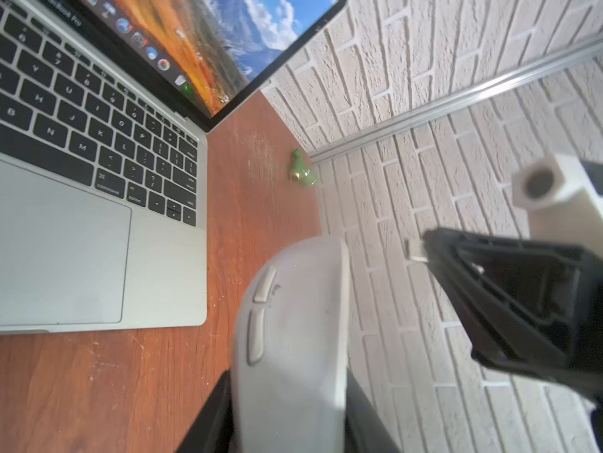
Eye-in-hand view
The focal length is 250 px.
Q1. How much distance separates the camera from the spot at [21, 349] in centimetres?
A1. The depth is 13.0 centimetres.

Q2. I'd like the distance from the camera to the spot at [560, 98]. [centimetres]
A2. The spot at [560, 98] sits about 60.4 centimetres away.

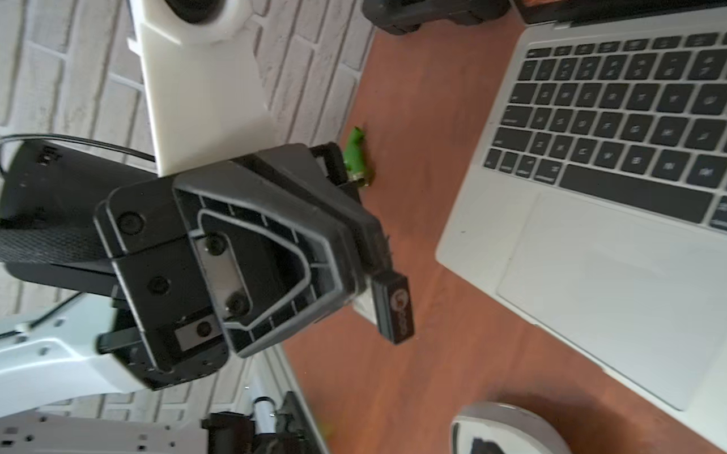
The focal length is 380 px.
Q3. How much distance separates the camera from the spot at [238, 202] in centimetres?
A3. The depth is 12.5 centimetres.

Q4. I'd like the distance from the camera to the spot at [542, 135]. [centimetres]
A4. The spot at [542, 135] sits about 30.0 centimetres away.

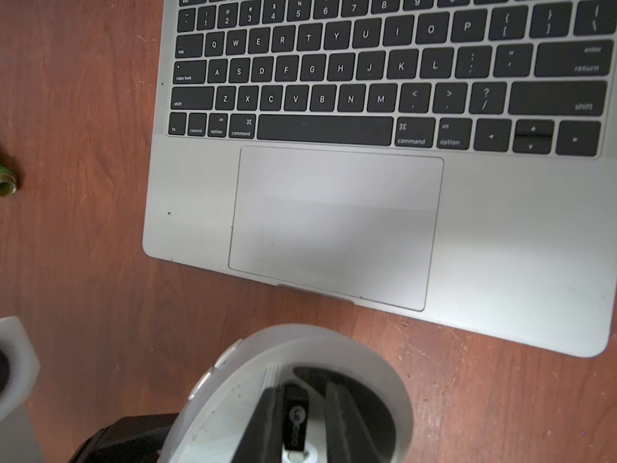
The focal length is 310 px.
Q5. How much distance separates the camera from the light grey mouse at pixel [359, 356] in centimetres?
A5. The depth is 9.4 centimetres.

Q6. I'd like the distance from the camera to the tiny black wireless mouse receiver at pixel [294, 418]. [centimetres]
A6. The tiny black wireless mouse receiver at pixel [294, 418] sits about 8.6 centimetres away.

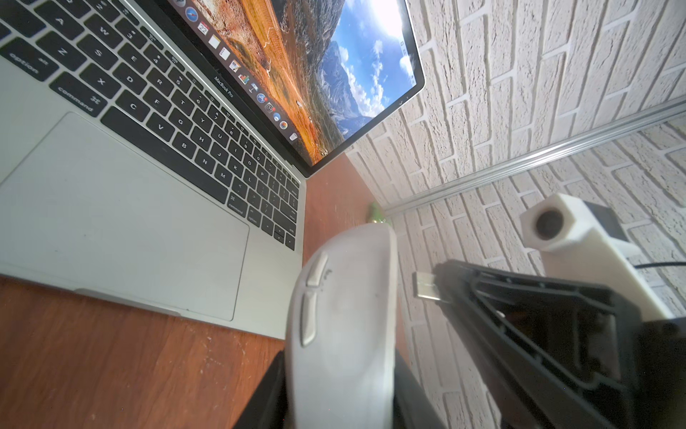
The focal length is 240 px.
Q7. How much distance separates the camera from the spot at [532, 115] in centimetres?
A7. The depth is 59.7 centimetres.

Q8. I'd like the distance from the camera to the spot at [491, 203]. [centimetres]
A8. The spot at [491, 203] sits about 70.2 centimetres away.

